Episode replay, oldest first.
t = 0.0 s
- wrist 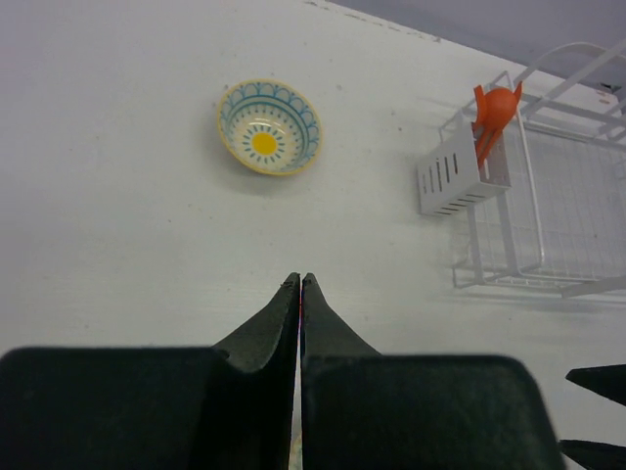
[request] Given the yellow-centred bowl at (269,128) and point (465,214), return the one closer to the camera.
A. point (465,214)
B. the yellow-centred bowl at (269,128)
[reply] B
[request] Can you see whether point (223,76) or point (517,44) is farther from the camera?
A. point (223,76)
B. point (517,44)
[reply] B
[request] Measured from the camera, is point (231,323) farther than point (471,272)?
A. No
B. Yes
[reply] A
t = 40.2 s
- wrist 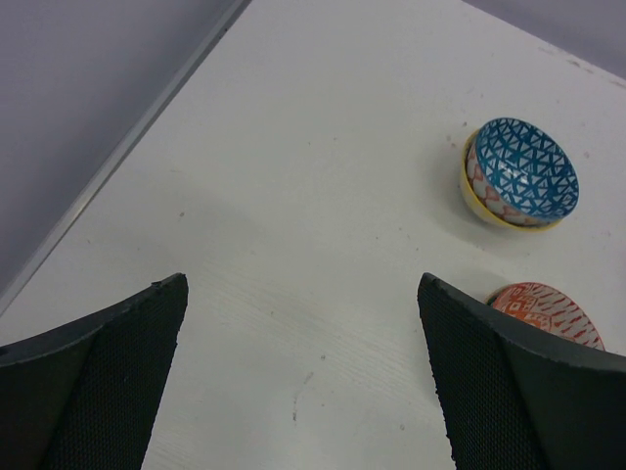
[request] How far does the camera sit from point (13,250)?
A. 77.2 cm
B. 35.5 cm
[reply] B
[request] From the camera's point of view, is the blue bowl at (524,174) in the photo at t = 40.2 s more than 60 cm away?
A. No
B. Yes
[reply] A
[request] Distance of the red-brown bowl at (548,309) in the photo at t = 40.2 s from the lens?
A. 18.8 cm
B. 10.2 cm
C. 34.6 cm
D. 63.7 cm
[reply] C
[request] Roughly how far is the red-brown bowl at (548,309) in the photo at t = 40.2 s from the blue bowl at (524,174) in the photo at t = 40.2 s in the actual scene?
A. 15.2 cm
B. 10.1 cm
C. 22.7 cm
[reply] A
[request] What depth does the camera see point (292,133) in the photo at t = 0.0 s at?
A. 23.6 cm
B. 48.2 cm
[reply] B
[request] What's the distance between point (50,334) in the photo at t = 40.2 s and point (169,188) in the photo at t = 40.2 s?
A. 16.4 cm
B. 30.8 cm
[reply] B
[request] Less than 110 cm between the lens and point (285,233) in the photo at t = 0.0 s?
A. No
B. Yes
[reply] B
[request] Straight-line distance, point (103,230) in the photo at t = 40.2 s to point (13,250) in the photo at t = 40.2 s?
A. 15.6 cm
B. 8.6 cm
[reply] B
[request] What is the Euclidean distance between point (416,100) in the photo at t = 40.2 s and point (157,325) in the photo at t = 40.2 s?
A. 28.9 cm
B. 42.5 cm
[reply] B
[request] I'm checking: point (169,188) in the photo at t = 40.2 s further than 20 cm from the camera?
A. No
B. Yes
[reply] B
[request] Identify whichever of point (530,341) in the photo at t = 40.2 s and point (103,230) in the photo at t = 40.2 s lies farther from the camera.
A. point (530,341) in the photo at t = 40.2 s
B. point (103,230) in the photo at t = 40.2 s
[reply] B
